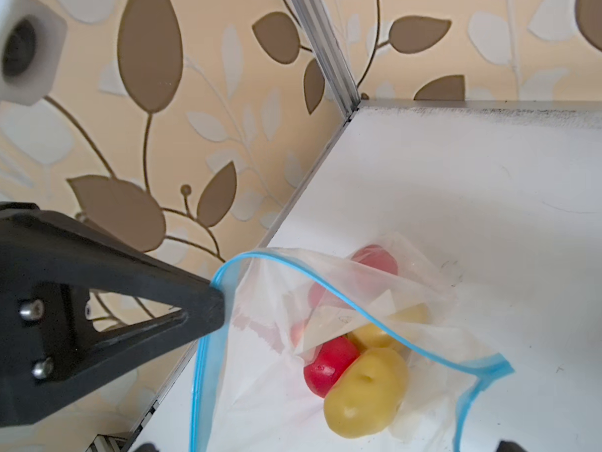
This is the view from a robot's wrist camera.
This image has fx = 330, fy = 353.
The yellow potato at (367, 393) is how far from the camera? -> Approximately 10.8 inches.
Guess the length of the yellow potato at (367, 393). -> That's around 3.4 inches.
